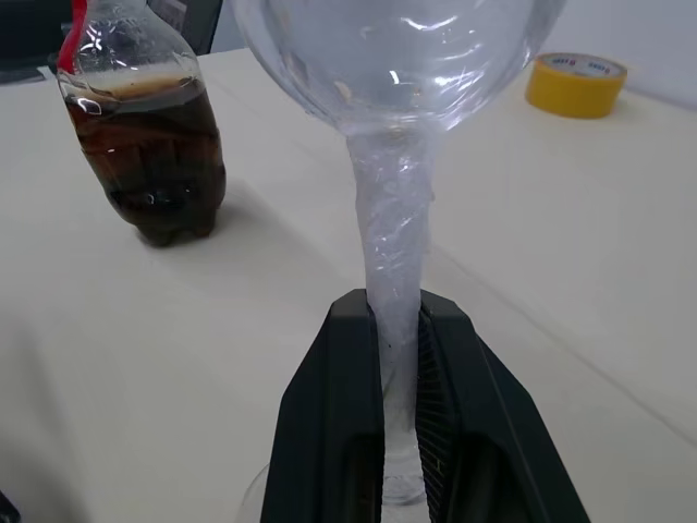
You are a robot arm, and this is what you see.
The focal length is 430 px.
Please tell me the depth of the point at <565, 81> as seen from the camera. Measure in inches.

16.5 inches

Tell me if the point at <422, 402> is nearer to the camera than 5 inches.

Yes

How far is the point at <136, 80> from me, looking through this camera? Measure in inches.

8.2 inches

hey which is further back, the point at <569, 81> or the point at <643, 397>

The point at <569, 81>

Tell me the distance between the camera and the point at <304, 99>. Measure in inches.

3.9 inches

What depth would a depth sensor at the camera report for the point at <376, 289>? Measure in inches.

3.2 inches

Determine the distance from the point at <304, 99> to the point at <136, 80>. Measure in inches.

5.9 inches

